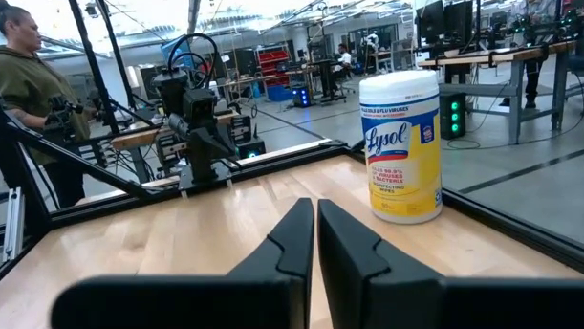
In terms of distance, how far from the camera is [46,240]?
2.047 feet

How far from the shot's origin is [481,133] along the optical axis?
3.55 m

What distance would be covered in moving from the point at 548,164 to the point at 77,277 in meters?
3.21

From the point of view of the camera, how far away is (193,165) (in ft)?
2.37

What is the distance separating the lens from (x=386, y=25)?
5493 mm

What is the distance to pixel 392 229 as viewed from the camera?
1.517ft

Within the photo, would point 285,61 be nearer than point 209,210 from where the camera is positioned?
No

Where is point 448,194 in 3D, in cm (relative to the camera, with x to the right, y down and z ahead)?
(25.2, 4.9, 50.1)

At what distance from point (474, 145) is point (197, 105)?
3.39 m

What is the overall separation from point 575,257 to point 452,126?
3.56 m

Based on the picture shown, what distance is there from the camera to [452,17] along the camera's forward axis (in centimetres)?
342.1

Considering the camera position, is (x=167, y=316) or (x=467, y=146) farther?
(x=467, y=146)

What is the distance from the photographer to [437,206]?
46.6 cm

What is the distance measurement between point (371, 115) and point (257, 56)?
5.53 metres

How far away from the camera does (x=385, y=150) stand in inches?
17.28

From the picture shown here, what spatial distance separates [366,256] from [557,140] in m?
3.89

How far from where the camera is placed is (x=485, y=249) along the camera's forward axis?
389 mm

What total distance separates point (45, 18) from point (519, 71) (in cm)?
567.0

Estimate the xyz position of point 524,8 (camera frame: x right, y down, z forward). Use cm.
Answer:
(235.9, -158.8, 313.5)

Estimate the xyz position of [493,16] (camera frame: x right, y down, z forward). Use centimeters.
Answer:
(226.7, -166.1, 346.5)

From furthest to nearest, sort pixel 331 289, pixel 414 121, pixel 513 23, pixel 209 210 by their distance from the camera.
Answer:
pixel 513 23 → pixel 209 210 → pixel 414 121 → pixel 331 289

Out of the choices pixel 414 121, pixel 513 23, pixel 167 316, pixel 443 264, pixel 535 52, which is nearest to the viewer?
pixel 167 316

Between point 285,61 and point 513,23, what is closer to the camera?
point 513,23
